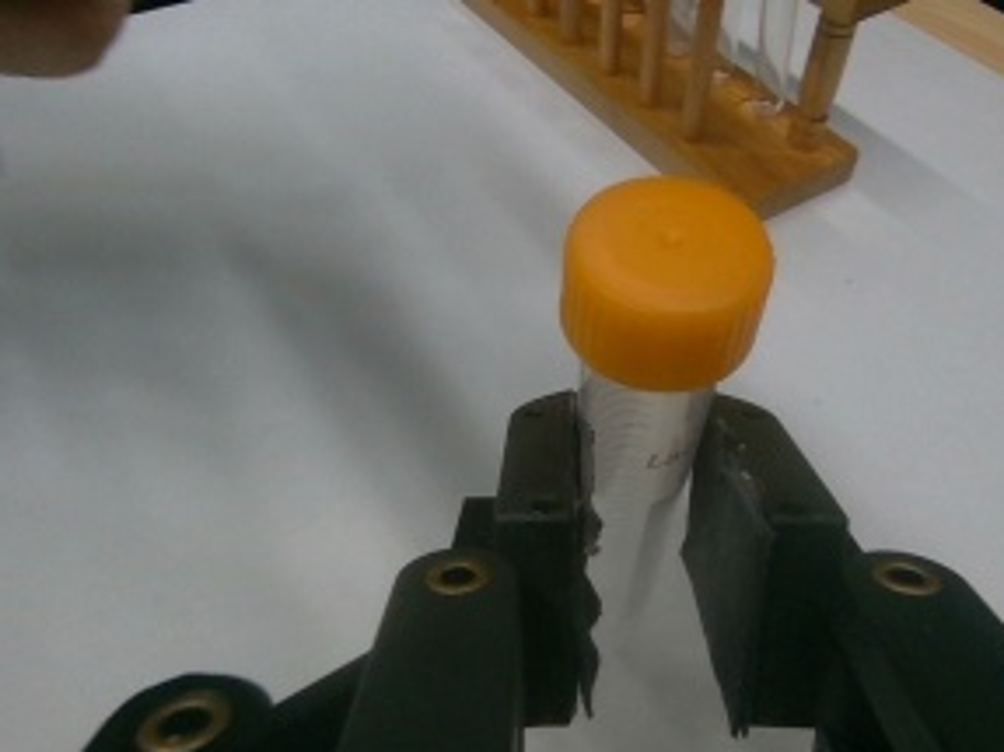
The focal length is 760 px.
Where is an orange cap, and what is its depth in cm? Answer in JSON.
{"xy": [669, 253], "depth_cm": 6.1}
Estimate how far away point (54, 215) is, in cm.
30.4
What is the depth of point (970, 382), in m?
0.26
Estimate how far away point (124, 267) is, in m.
0.29
